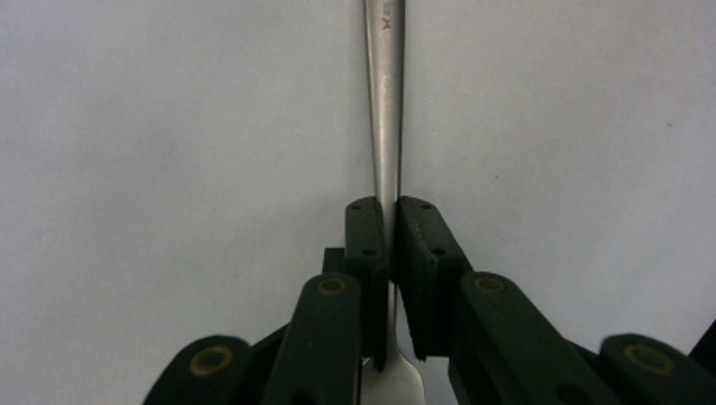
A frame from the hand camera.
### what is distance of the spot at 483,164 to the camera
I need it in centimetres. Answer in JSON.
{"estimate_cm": 11.8}

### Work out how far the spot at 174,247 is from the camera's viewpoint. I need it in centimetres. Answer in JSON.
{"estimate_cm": 11.2}

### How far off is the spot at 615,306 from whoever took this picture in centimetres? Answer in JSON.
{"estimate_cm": 12.3}

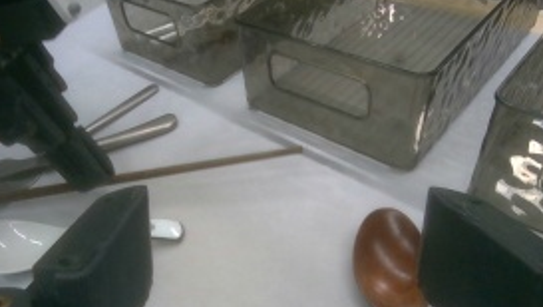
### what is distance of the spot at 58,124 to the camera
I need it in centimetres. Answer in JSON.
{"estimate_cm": 26.5}

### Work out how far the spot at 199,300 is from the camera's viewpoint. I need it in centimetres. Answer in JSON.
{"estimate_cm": 23.8}

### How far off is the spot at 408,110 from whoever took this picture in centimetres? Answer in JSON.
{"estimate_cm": 26.9}

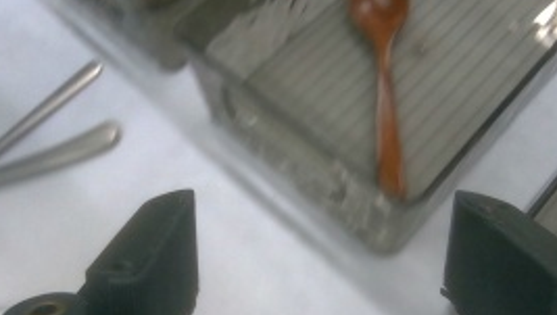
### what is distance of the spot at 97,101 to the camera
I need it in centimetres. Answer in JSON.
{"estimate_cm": 31.9}

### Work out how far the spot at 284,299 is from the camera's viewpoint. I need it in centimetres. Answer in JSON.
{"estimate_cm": 24.0}

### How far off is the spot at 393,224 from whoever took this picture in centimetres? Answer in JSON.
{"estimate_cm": 20.3}

